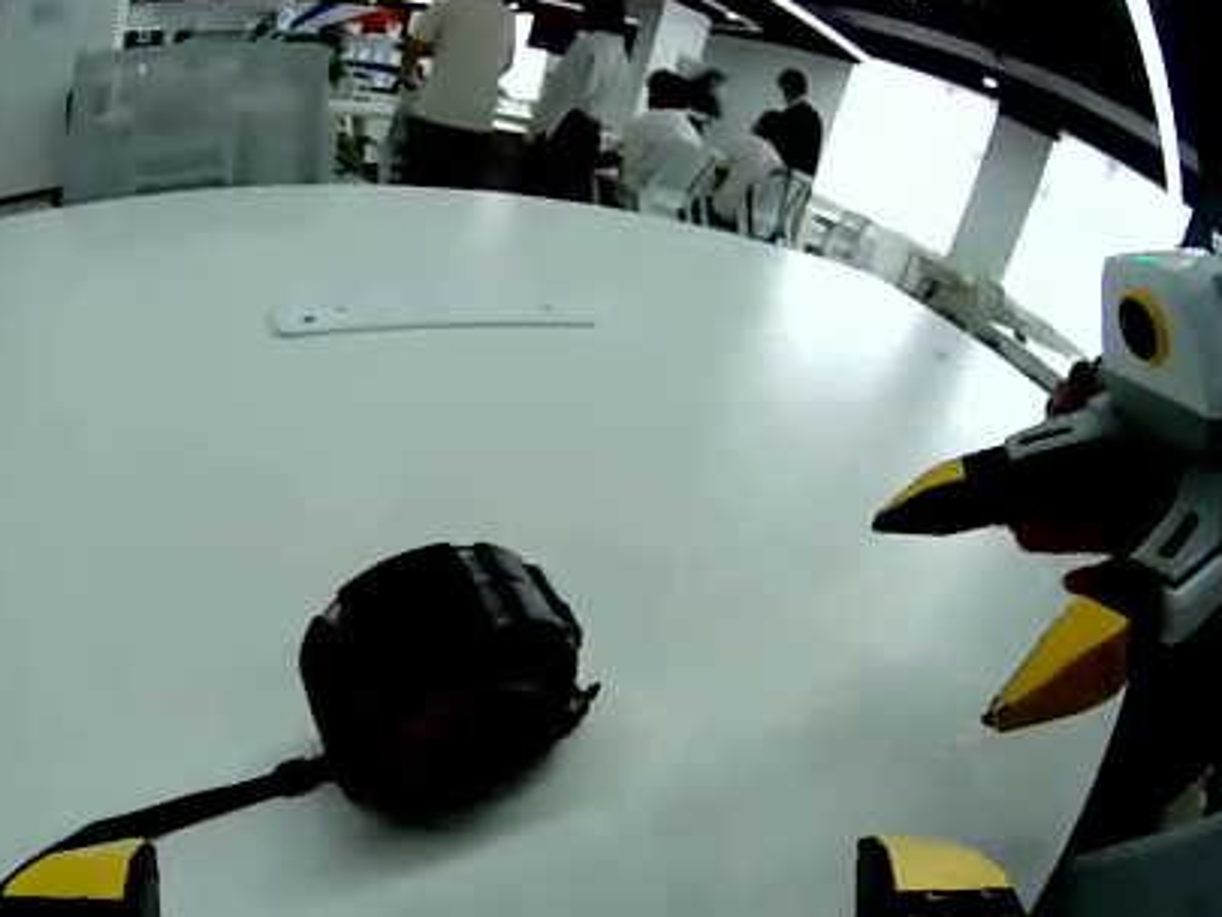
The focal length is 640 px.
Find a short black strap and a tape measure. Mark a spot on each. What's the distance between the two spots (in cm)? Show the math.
Short black strap: pixel (209, 800), depth ~ 18.3 cm
Tape measure: pixel (442, 674), depth ~ 17.3 cm
Difference across the image ~ 9.8 cm
Depth difference = 18.3 - 17.3 = 1.0 cm
Total distance = sqrt(difference across the image**2 + depth difference**2) = sqrt(9.8**2 + 1.0**2) = 9.9 cm
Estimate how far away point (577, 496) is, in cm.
36.3
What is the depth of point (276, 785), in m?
0.20
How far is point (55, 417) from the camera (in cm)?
30.9
